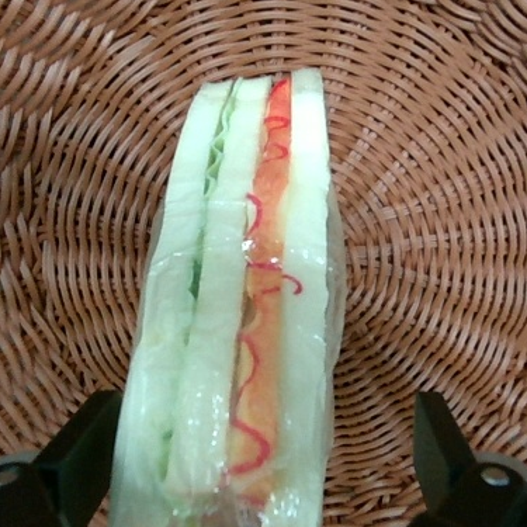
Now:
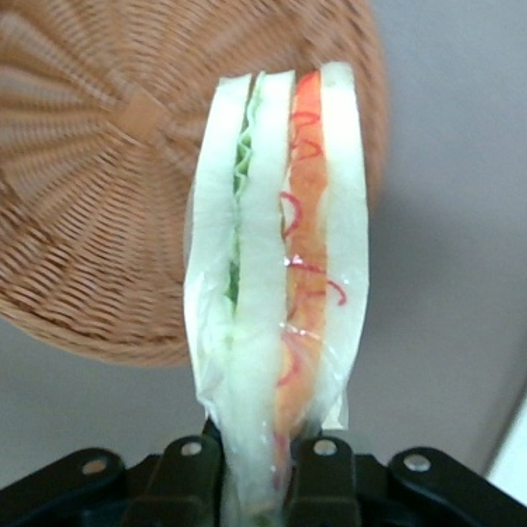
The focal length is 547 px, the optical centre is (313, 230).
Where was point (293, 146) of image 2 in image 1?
moved
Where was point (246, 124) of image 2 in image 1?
moved
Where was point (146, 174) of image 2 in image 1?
hidden
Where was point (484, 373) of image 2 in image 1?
out of view
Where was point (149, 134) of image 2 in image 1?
hidden
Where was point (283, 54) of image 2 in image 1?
[524, 230]
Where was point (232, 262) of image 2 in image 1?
moved
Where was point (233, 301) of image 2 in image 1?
moved
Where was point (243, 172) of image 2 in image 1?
moved
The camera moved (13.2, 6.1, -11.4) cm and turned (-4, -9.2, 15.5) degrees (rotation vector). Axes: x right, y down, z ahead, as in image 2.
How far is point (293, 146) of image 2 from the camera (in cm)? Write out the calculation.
Match in image 1: it moved, so can't triangulate
Depth by eye ≈ 16.8 cm
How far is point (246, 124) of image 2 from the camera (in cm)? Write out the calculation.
Match in image 1: it moved, so can't triangulate
Depth by eye ≈ 17.5 cm
